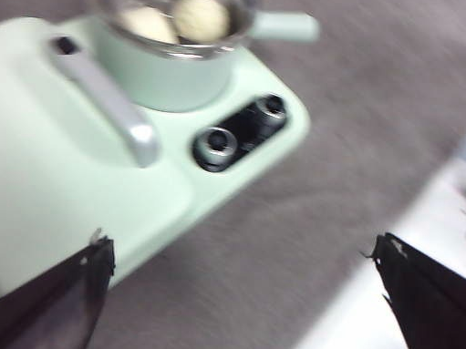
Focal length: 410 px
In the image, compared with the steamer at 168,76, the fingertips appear lower.
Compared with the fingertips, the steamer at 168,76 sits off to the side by 7.3 cm to the left.
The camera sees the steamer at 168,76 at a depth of 37.9 cm.
